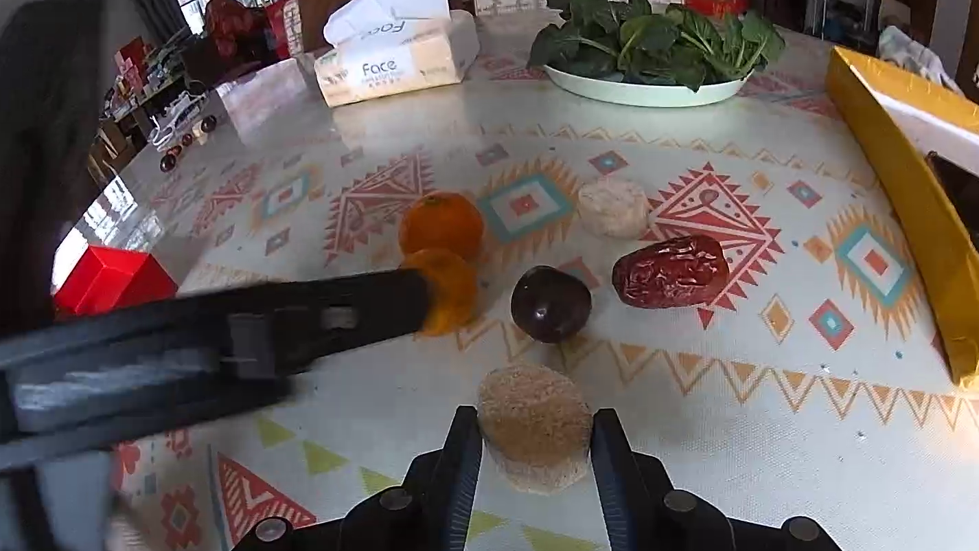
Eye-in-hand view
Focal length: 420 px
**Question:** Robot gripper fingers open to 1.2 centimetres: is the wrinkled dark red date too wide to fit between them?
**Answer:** yes

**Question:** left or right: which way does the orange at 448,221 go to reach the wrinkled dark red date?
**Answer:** right

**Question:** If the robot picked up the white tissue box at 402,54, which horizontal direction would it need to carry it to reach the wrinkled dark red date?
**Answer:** right

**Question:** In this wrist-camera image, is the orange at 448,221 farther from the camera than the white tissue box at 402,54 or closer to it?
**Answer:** closer

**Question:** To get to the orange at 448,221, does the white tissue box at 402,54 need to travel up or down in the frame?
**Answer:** down

